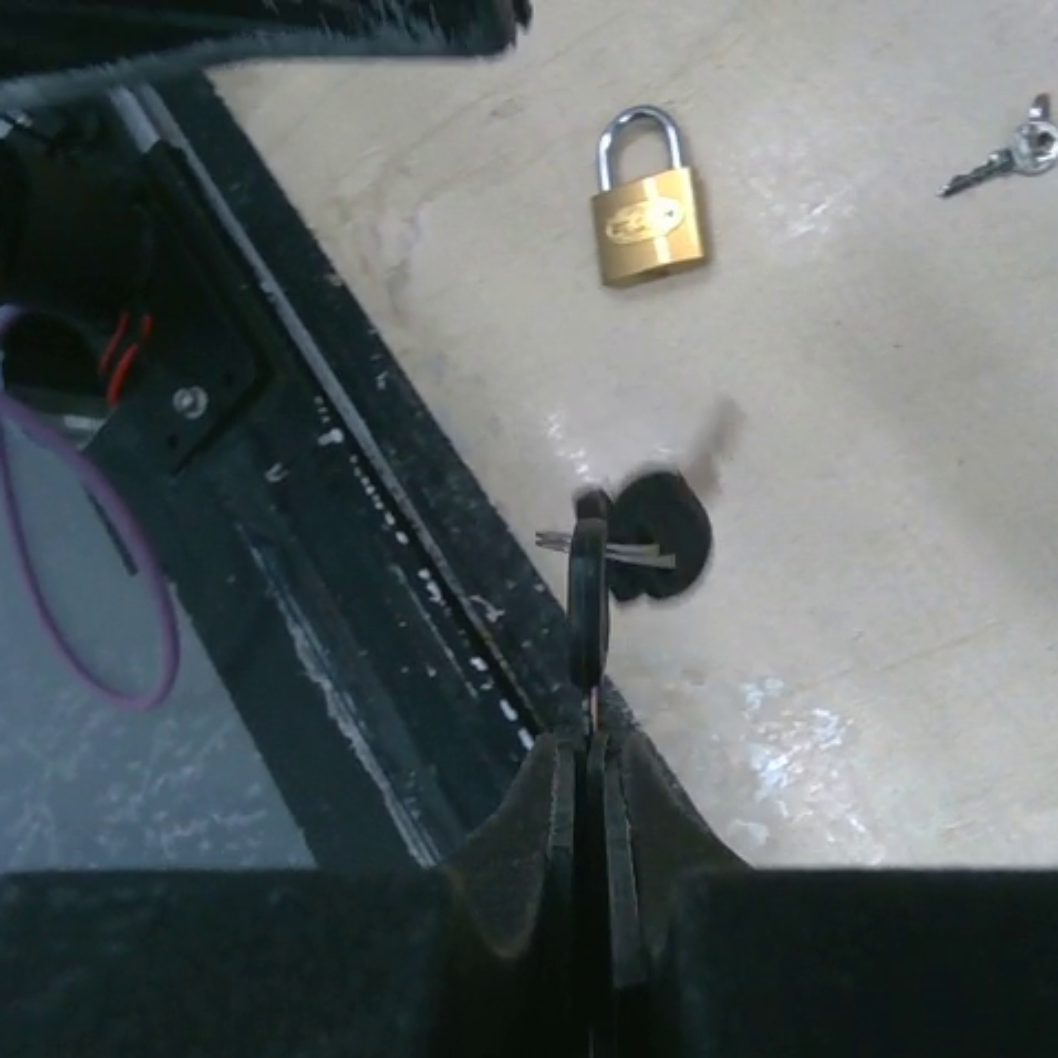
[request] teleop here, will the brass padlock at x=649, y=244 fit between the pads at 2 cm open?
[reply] Nope
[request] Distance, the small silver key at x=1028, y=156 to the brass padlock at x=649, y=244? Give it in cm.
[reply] Just about 11.6 cm.
